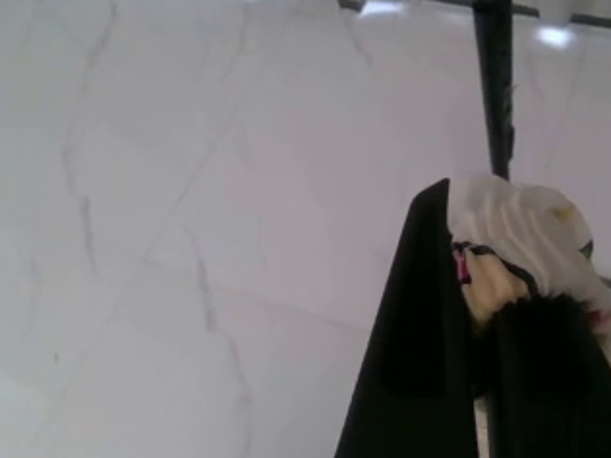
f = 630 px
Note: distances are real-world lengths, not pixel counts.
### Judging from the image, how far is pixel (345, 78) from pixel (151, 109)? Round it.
0.52 m.

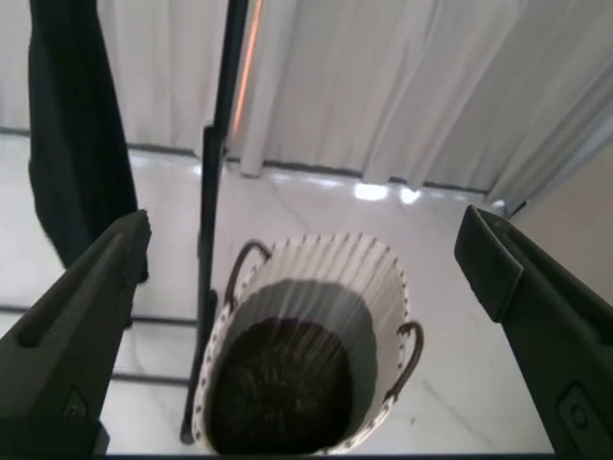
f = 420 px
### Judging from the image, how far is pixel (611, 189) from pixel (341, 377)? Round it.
0.92 m.

